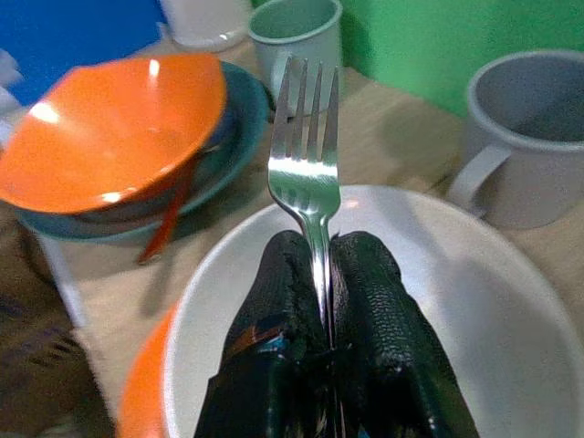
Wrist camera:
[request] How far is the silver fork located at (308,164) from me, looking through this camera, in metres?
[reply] Maybe 0.128 meters.
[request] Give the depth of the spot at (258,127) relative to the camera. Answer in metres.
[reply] About 0.296 meters from the camera.
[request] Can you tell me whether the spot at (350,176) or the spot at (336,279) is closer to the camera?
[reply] It looks like the spot at (336,279) is nearer.
